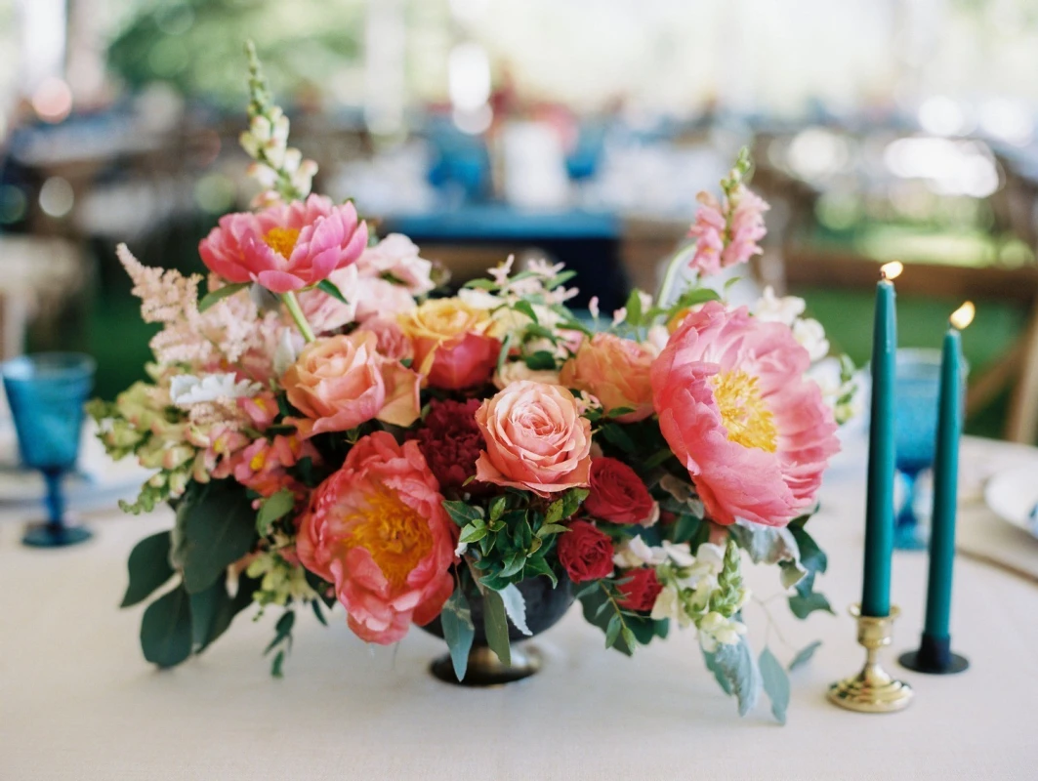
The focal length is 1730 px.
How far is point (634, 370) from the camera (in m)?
1.136
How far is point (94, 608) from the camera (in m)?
1.393
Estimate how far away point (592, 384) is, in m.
1.147
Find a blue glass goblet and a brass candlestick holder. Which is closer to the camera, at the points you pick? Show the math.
Blue glass goblet: at (915, 434), depth ≈ 155.1 cm
Brass candlestick holder: at (873, 674), depth ≈ 121.8 cm
Comparison: 121.8 < 155.1
Closer to the camera: brass candlestick holder
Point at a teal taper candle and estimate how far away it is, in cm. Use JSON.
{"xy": [880, 456], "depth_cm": 115.8}
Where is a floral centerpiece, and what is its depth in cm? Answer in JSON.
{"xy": [464, 436], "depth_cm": 112.2}
